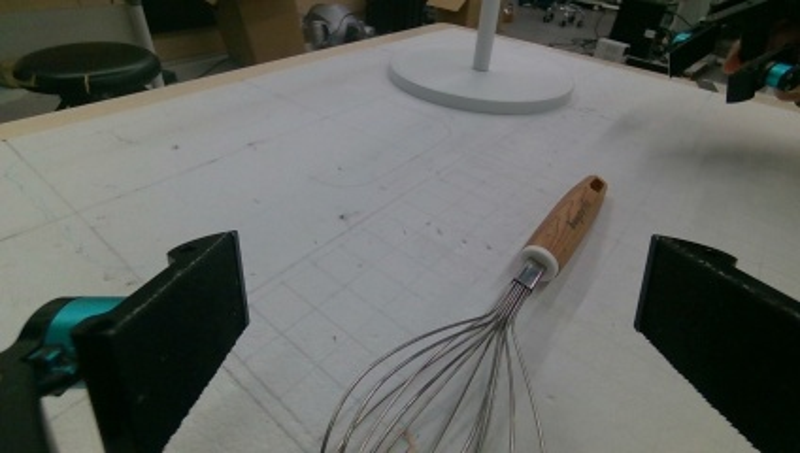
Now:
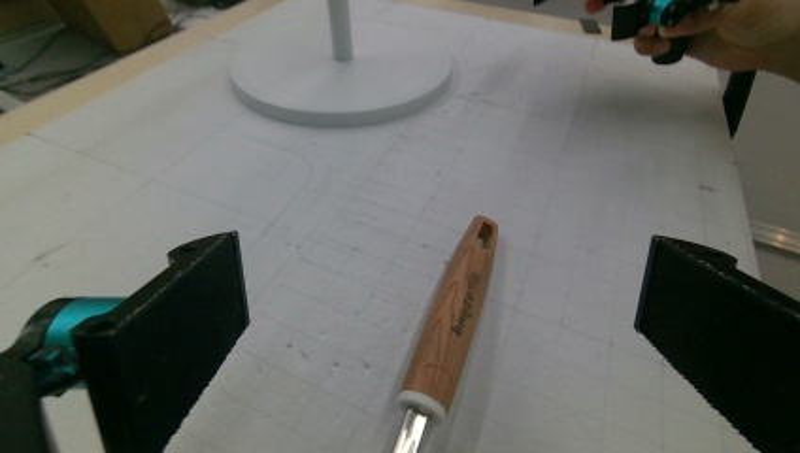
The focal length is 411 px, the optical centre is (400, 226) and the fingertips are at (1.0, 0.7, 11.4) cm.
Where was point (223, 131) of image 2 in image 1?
[382, 99]
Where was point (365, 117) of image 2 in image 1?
[496, 107]
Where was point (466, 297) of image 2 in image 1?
[580, 211]
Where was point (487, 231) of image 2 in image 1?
[598, 186]
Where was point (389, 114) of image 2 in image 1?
[517, 108]
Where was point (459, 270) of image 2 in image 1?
[575, 196]
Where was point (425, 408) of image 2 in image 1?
[543, 259]
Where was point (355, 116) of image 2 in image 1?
[489, 104]
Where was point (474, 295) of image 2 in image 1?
[586, 212]
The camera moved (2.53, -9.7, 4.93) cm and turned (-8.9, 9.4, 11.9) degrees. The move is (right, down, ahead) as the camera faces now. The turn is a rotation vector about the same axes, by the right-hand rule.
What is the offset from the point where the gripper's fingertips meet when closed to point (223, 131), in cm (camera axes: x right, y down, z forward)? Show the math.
Same point in image 1: (382, 99)
Lens distortion: small
Without the rotation = (382, 99) rotated by (8.9, -9.4, -11.9) degrees = (275, 35)
Disparity in y = 35 − 131 = -96 px
Pixels from centre = 35 − 226 = -191 px
Depth = (focal length × move down − pixels from centre × move ahead) ÷ disparity = (411 × (-9.7) − (-191) × 4.93) ÷ (-96) = (-3986.7 − (-941.63)) ÷ (-96) = -3045.07 ÷ (-96) = 31.7 cm
Right of the camera = (x − centre x) × depth ÷ focal length = (223 − 400) × 31.7 ÷ 411 = -13.7 cm
Down from the camera = (y − centre y) × depth ÷ focal length = (131 − 226) × 31.7 ÷ 411 = -7.3 cm
Offset = (right, down, depth) − fingertips = (-13.7, -7.3, 31.7) − (1.0, 0.7, 11.4) = (-14.7, -8.0, 20.3) cm
Between the fingers? no
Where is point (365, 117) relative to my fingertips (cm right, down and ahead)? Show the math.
Same point in image 1: (496, 107)
Lens distortion: small
Without the rotation = (496, 107) rotated by (8.9, -9.4, -11.9) degrees = (397, 26)
Disparity in y = 26 − 117 = -91 px
Pixels from centre = 26 − 226 = -200 px
Depth = (focal length × move down − pixels from centre × move ahead) ÷ disparity = (411 × (-9.7) − (-200) × 4.93) ÷ (-91) = (-3986.7 − (-986)) ÷ (-91) = -3000.7 ÷ (-91) = 33.0 cm
Right of the camera = (x − centre x) × depth ÷ focal length = (365 − 400) × 33.0 ÷ 411 = -2.8 cm
Down from the camera = (y − centre y) × depth ÷ focal length = (117 − 226) × 33.0 ÷ 411 = -8.8 cm
Offset = (right, down, depth) − fingertips = (-2.8, -8.8, 33.0) − (1.0, 0.7, 11.4) = (-3.8, -9.5, 21.6) cm
Between the fingers? no
